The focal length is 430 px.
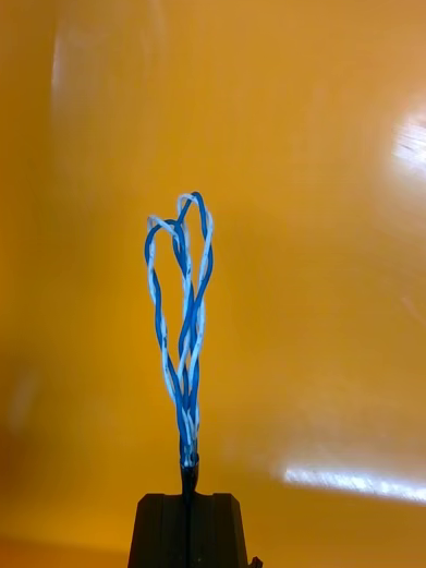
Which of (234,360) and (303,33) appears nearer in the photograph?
(303,33)

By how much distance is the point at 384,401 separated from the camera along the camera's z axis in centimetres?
15.3

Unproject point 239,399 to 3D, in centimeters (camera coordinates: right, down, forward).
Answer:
(0.9, 4.0, 14.8)

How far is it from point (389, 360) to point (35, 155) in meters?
0.130

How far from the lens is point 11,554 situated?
152mm

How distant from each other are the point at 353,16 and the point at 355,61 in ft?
0.036

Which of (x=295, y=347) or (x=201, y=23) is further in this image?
(x=295, y=347)

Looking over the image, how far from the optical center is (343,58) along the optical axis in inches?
4.81

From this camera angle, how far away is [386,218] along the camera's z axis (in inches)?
5.33

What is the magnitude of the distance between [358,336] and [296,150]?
0.064 m

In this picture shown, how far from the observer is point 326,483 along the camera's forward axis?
16.1 cm

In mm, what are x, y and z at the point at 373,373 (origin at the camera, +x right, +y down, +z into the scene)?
(55, 31, 149)

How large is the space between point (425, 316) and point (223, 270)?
0.069 m

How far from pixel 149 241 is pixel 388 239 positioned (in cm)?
7.4

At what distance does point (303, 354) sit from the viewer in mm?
145

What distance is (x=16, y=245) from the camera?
5.04 inches

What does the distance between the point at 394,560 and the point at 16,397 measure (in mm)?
163

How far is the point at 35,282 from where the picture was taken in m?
0.131

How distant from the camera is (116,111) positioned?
0.120 meters

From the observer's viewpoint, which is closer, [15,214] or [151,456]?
[15,214]

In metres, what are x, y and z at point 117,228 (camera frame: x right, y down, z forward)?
(-0.029, -0.017, 0.129)
